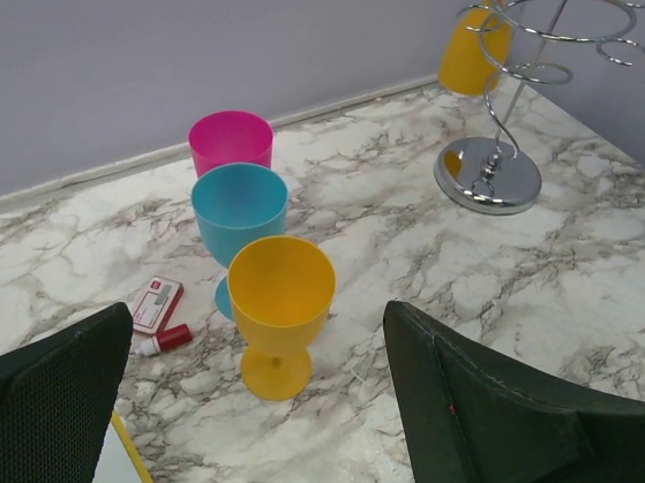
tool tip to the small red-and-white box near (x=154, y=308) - 37 centimetres.
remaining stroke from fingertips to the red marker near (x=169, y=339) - 16 centimetres.
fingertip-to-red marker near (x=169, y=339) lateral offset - 11 centimetres left.
